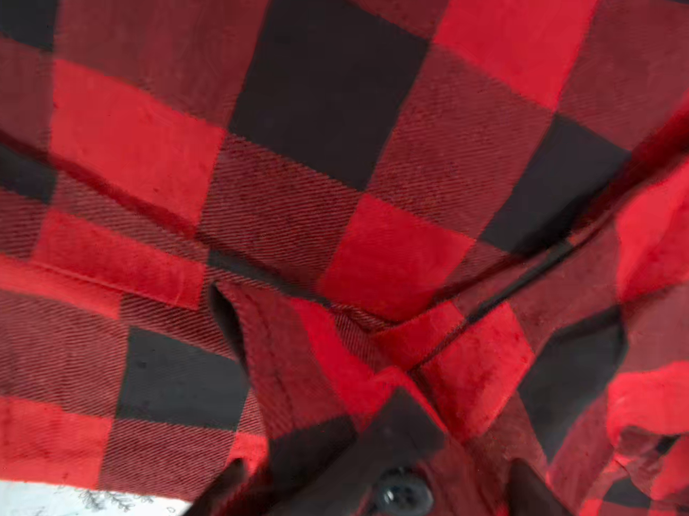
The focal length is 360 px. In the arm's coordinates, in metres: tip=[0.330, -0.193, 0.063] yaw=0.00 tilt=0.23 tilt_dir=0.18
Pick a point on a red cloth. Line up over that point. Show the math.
Red cloth: pixel (521, 182)
Where the gripper would land: (378, 473)
Offset right in the picture ≈ 0.052 m
Offset up in the picture ≈ 0.062 m
Picture right, in the arm's axes = (cos(yaw), sin(yaw)) = (cos(0.00), sin(0.00)) = (1.000, 0.000)
Picture up, in the arm's axes = (-sin(yaw), cos(yaw)) = (0.000, 1.000)
Move = offset right × picture right + offset up × picture up = 0.052 × (1.000, 0.000) + 0.062 × (0.000, 1.000) = (0.052, 0.062) m
Goal = tip + move = (0.330, -0.193) + (0.052, 0.062) = (0.382, -0.131) m
Distance to move = √(0.052² + 0.062²) = 0.081 m
Lined up before the move (within 0.02 m)? 0.081 ≥ 0.02, so no
